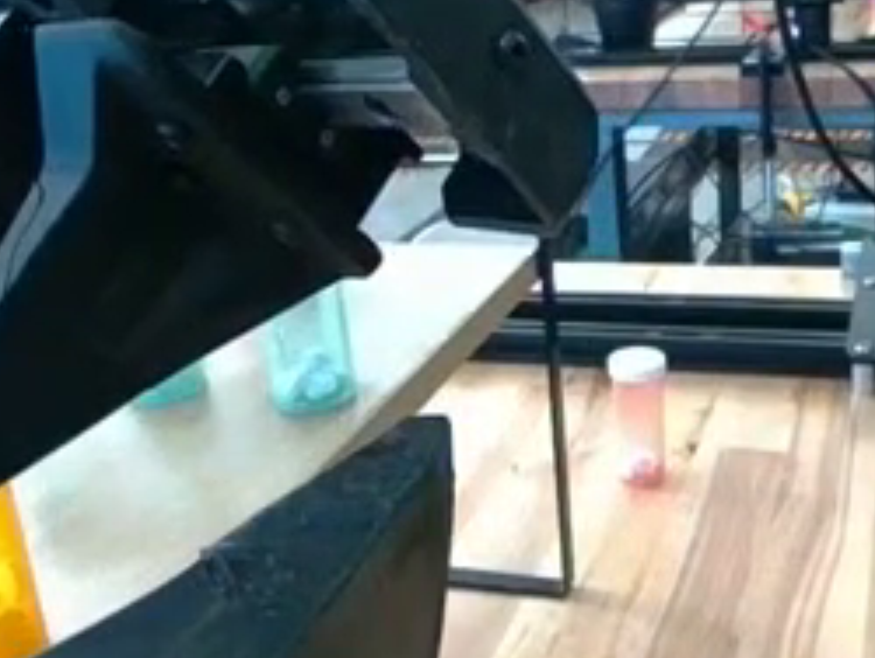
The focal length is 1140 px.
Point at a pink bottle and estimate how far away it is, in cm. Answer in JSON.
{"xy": [638, 362], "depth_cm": 52.4}
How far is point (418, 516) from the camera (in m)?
0.088
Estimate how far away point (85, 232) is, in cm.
18.5
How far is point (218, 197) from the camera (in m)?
0.204
